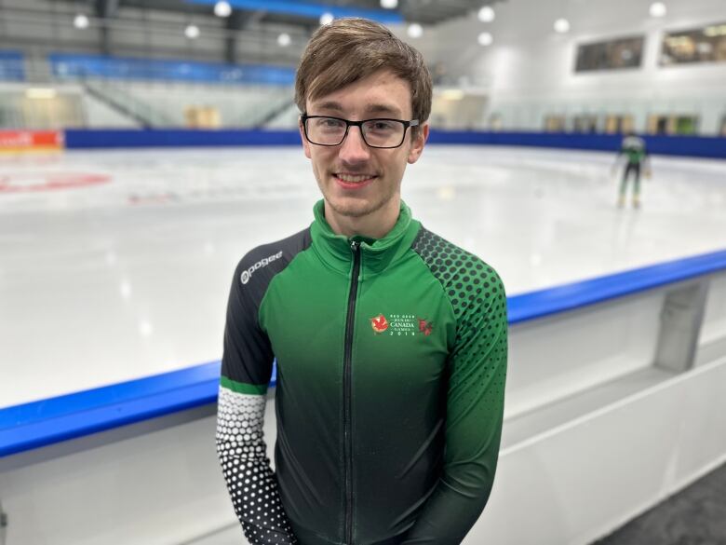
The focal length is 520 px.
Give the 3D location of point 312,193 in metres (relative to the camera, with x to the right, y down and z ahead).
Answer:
(-0.77, -1.20, 7.87)

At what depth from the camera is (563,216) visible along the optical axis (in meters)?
6.02

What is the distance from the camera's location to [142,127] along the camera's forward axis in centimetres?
1941

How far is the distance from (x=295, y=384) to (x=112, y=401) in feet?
1.49

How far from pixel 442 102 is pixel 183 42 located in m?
13.5

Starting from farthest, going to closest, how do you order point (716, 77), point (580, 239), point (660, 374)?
1. point (716, 77)
2. point (580, 239)
3. point (660, 374)

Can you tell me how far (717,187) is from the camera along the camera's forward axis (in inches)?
364

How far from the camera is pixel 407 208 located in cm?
102

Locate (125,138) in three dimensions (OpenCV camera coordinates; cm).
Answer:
(-773, -436, 1683)

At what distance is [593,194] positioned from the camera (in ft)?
26.9

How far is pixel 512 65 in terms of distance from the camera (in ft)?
82.6

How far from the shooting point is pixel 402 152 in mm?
871

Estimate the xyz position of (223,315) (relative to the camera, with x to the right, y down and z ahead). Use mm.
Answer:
(-731, 225, 2721)

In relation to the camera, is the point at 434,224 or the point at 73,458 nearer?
the point at 73,458

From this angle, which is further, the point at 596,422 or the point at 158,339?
the point at 158,339

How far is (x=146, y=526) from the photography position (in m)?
1.30

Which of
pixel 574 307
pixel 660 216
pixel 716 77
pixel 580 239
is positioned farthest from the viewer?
pixel 716 77

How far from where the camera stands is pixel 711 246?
445cm

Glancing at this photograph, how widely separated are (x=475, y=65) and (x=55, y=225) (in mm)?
26028

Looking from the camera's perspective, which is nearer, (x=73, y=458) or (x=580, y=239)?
(x=73, y=458)

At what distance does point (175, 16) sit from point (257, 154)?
14.6 metres

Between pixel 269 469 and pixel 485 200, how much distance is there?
21.6ft

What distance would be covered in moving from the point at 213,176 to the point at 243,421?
9.39 metres
